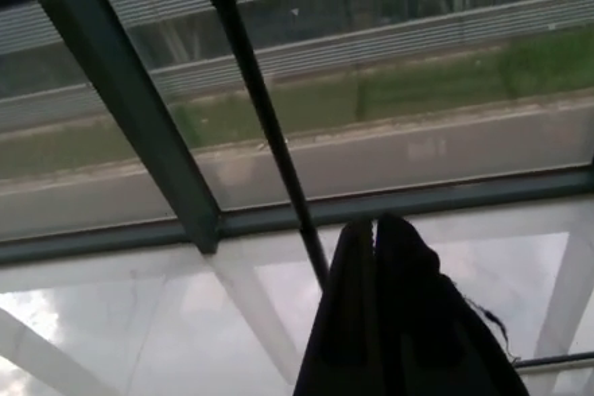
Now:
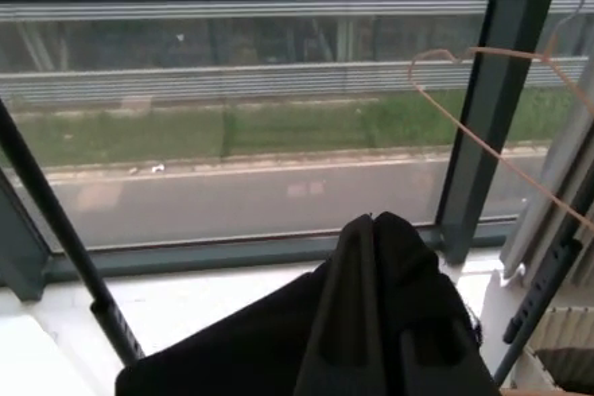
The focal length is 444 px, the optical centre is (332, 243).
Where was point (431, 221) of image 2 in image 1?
[588, 161]
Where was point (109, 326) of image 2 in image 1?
[312, 255]
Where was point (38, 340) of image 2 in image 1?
[215, 291]
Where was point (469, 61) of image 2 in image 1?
out of view
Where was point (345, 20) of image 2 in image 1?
out of view
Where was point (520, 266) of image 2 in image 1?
out of view
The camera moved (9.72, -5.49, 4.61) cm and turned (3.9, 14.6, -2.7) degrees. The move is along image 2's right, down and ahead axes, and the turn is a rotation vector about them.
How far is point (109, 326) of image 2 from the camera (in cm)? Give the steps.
Match in image 1: (312, 255)
Lens distortion: small
With the camera's turn undone = (312, 255) rotated by (-3.9, -14.6, 2.7) degrees = (193, 283)
Disparity in x = 193 - 109 = 84 px
Pixels from centre = 193 - 332 = -139 px
Depth = (focal length * move right - pixels from centre * move ahead) / disparity = (444 * 9.72 - (-139) * 4.61) / 84 = (4315.68 - (-640.79)) / 84 = 4956.47 / 84 = 59.0 cm
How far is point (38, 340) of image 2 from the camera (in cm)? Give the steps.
Match in image 1: (215, 291)
Lens distortion: small
With the camera's turn undone = (215, 291) rotated by (-3.9, -14.6, 2.7) degrees = (77, 320)
Disparity in x = 77 - 38 = 39 px
Pixels from centre = 77 - 332 = -255 px
Depth = (focal length * move right - pixels from centre * move ahead) / disparity = (444 * 9.72 - (-255) * 4.61) / 39 = (4315.68 - (-1175.55)) / 39 = 5491.23 / 39 = 140.8 cm
